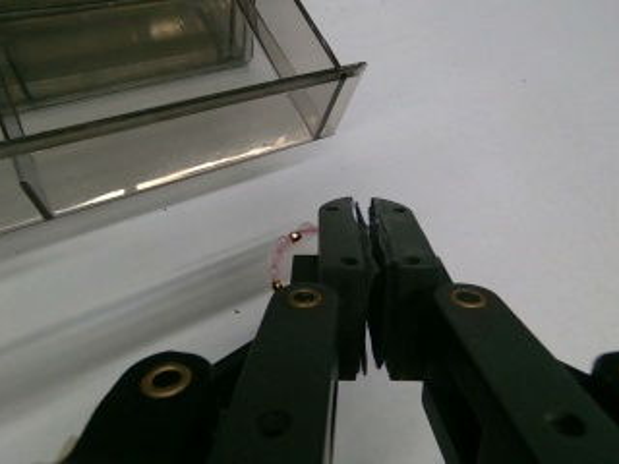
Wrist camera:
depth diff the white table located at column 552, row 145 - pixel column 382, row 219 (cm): 10
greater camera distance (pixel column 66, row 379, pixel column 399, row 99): pixel column 399, row 99
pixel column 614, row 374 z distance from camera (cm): 6
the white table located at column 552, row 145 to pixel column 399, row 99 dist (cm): 8
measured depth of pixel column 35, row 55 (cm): 14
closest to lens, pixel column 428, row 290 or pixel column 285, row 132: pixel column 428, row 290
